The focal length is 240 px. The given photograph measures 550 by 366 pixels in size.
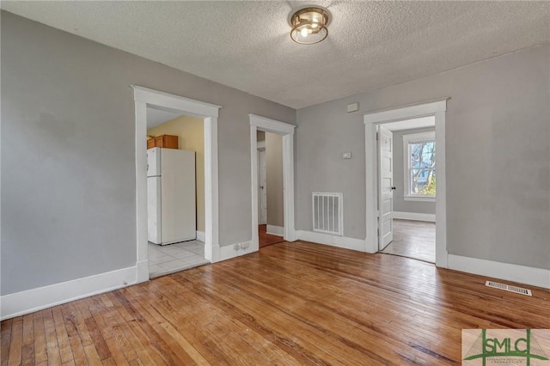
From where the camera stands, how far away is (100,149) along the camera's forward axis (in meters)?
2.50

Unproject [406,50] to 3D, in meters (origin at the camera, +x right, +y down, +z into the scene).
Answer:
(1.41, -1.43, 2.63)

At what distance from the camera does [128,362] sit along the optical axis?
1526 millimetres

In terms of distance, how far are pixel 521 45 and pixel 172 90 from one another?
3.90m

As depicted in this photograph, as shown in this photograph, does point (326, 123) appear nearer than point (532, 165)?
No

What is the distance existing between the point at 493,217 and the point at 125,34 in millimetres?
4412

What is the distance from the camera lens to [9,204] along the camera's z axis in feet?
6.72

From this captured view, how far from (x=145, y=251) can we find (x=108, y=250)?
1.18ft

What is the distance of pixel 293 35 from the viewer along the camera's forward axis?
2271 millimetres

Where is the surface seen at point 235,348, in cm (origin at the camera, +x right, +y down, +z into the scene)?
(-27, 112, 165)

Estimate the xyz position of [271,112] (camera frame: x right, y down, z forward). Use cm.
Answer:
(-7, -124, 429)

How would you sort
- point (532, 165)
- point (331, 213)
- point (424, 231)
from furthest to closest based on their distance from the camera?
point (424, 231), point (331, 213), point (532, 165)

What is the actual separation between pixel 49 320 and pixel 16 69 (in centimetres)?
214

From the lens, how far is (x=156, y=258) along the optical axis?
11.9 ft

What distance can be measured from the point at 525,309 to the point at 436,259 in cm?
111

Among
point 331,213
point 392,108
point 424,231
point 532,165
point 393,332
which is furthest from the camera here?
point 424,231

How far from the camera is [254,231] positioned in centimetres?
396

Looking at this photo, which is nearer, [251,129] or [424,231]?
[251,129]

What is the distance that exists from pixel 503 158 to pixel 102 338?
4.21 meters

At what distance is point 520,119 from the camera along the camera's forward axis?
2682mm

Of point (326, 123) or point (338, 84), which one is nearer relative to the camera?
point (338, 84)

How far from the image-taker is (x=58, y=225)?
227cm

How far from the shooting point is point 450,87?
3.10m
